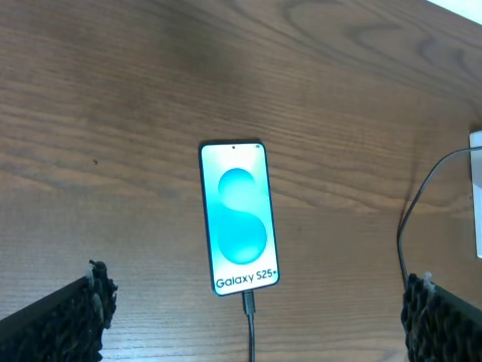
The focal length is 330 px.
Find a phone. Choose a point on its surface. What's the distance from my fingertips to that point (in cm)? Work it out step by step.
Where the fingertips would meet: at (257, 297), depth ~ 9.5 cm
Phone: at (234, 175), depth ~ 34.7 cm
Forward = object depth - fingertip depth = 34.7 - 9.5 = 25.2 cm
Right of the fingertips ~ -2.7 cm
Down from the fingertips ~ -4.0 cm
Total distance = sqrt(forward**2 + right**2 + down**2) = sqrt(25.2**2 + (-2.7)**2 + (-4.0)**2) = 25.7 cm
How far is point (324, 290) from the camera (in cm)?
39.0
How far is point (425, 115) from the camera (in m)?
0.495
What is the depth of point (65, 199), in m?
0.291
